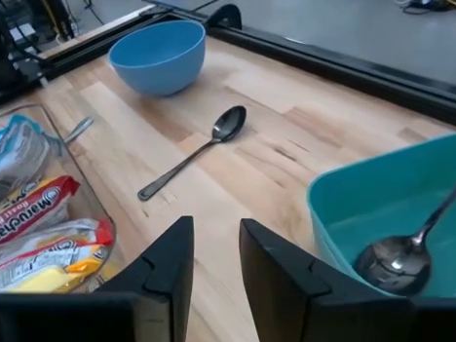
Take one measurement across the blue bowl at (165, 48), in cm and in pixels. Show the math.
Physical span ~ 14.5 cm
Edges: (109, 57), (204, 57)
Apparent span = 204 - 109 = 95 px
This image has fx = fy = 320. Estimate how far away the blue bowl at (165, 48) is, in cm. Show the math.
Depth = focal length * physical span / apparent span = 320 * 14.5 / 95 = 48.8 cm
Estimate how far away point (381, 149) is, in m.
0.328
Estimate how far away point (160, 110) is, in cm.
47.0
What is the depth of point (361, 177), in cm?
25.1
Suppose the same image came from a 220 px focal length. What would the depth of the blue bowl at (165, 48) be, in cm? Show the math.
Depth = focal length * physical span / apparent span = 220 * 14.5 / 95 = 33.6 cm
